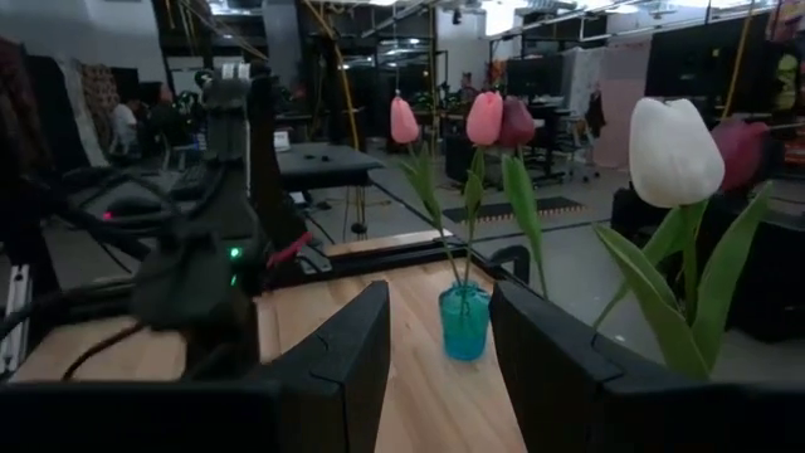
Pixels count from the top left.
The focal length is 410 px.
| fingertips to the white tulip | 9.5 centimeters right; 2.6 centimeters up; 6.3 centimeters forward |
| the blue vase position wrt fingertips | 6.5 centimeters right; 21.2 centimeters down; 35.9 centimeters forward |
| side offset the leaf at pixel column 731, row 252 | 11.8 centimeters right |
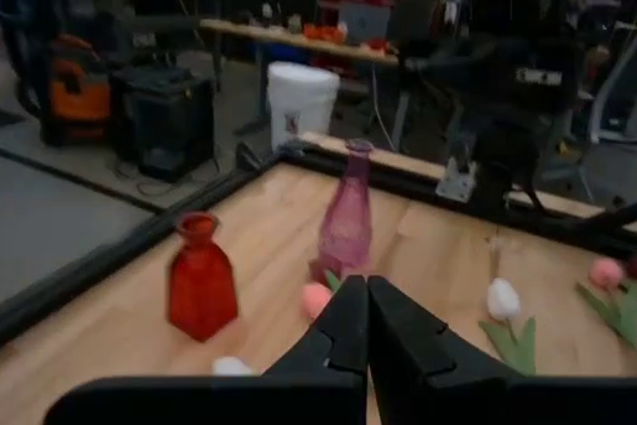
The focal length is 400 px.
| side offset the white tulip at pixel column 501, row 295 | 17.7 centimeters right |
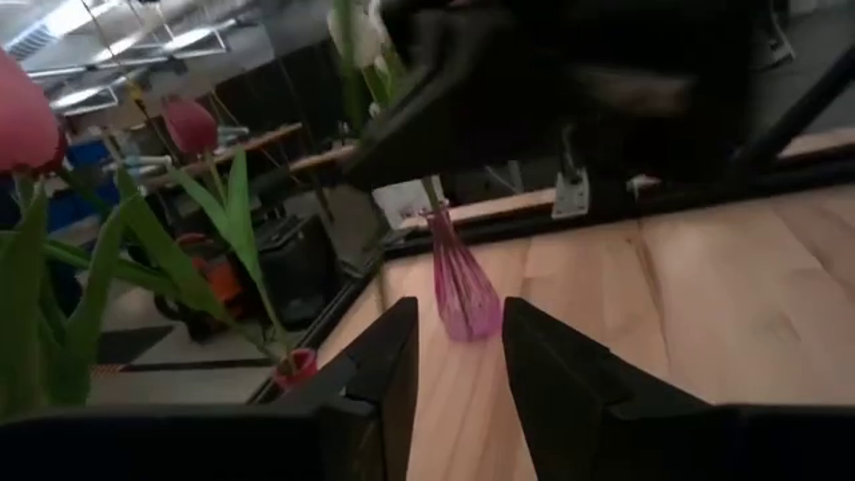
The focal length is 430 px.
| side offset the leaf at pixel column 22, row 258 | 15.3 centimeters left |
